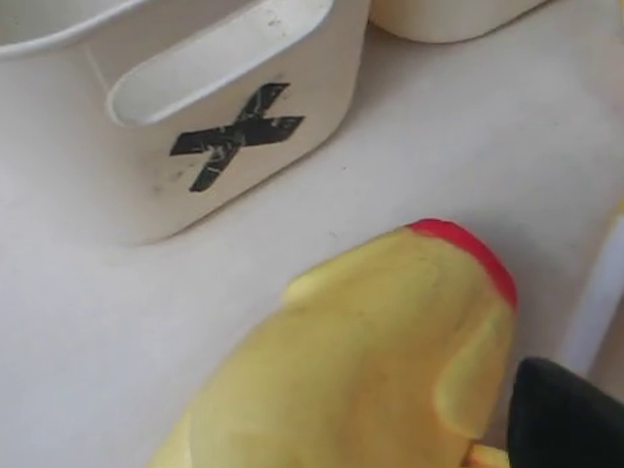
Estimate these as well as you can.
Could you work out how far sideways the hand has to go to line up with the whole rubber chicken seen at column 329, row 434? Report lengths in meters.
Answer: right by 0.022 meters
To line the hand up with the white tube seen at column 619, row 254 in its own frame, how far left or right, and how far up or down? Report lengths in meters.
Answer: right by 0.130 meters; down by 0.021 meters
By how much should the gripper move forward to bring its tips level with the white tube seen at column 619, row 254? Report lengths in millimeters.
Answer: 117 millimeters
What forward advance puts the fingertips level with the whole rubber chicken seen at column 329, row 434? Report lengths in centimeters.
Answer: 5.1 centimeters
